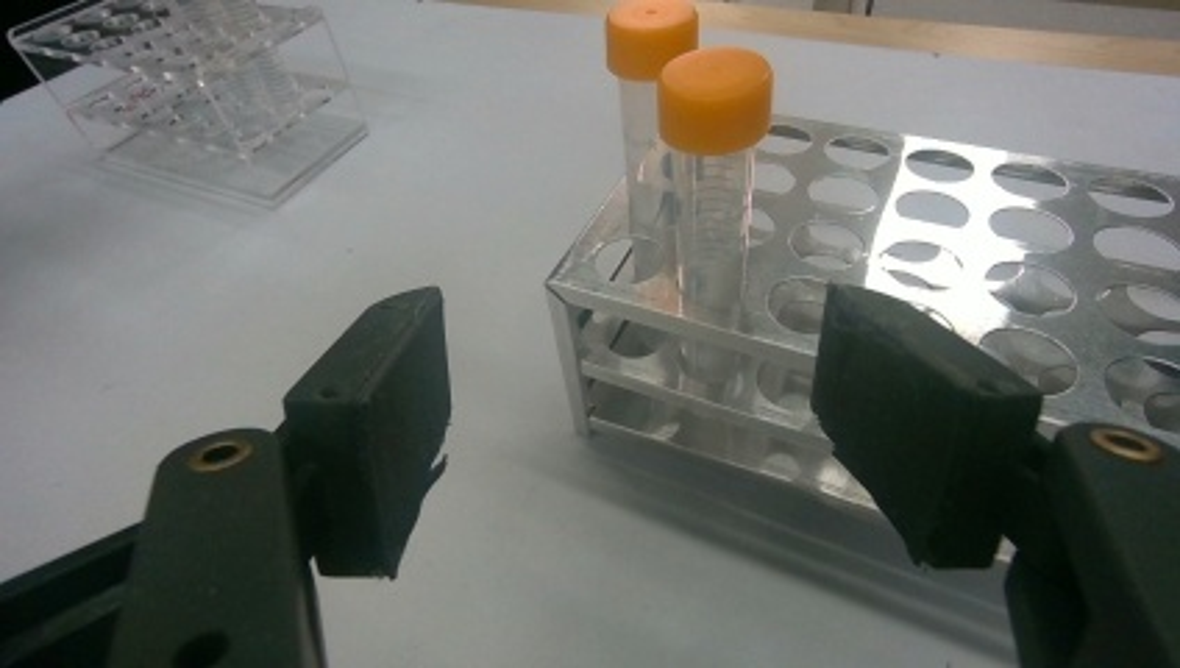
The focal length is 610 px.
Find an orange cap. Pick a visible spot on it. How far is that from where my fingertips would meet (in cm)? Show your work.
Where the fingertips would meet: pixel (637, 369), depth ≈ 11.2 cm
Orange cap: pixel (719, 79), depth ≈ 10.7 cm
Ahead = object depth − fingertip depth = 10.7 − 11.2 = -0.5 cm
Right of the fingertips ≈ 1.4 cm
Down from the fingertips ≈ -5.2 cm
Distance = √(ahead² + right² + down²) = √((-0.5)² + 1.4² + (-5.2)²) = 5.4 cm
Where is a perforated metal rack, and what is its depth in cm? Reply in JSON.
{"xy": [1017, 243], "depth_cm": 15.3}
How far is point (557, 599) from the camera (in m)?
0.176
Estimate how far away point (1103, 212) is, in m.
0.157
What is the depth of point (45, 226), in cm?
32.7
